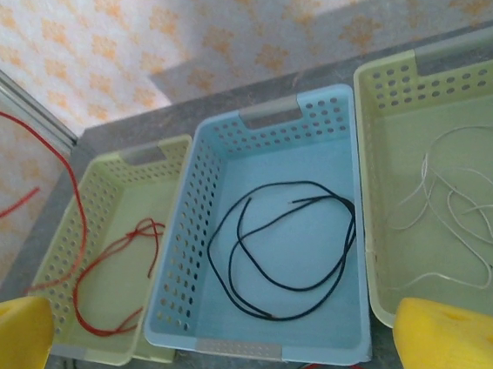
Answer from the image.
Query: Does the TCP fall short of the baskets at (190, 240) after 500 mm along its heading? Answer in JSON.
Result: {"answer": false}
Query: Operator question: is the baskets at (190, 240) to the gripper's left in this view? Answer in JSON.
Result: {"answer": true}
